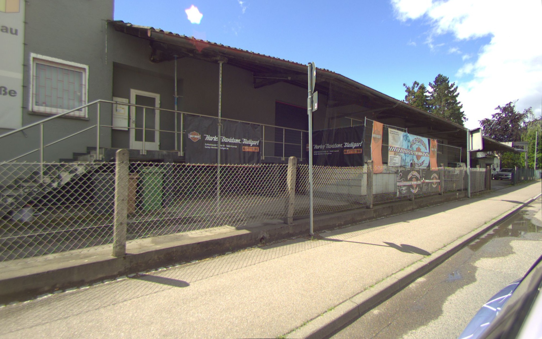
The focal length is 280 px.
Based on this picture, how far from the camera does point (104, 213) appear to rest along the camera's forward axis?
637 centimetres

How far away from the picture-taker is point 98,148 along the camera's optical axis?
6869 mm

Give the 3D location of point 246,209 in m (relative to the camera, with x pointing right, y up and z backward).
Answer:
(-0.57, -1.11, -7.54)

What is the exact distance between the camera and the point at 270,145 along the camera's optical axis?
12.1 metres

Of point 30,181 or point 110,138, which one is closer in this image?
point 30,181

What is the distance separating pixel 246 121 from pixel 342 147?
11.6 ft

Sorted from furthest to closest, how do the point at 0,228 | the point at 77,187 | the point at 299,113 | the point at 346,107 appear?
1. the point at 346,107
2. the point at 299,113
3. the point at 0,228
4. the point at 77,187

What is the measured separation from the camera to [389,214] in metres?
8.04

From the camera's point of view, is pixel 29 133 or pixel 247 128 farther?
pixel 247 128

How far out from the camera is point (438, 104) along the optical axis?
2956 inches

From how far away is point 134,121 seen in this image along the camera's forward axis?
8.89 m

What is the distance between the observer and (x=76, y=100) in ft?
25.3

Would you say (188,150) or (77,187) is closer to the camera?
(77,187)

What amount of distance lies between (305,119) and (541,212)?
32.0 ft

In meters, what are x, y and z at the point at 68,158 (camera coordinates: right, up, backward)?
(-5.21, 0.20, -7.36)

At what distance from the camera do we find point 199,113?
807 centimetres

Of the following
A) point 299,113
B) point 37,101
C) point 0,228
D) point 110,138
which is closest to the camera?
point 0,228

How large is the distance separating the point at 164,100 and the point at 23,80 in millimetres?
3664

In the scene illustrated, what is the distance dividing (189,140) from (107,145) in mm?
2360

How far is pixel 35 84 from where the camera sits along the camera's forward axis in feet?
23.0

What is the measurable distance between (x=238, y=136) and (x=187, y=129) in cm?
174

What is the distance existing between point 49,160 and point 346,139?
346 inches

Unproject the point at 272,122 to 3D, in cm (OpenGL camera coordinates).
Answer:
(23, 182, -1219)
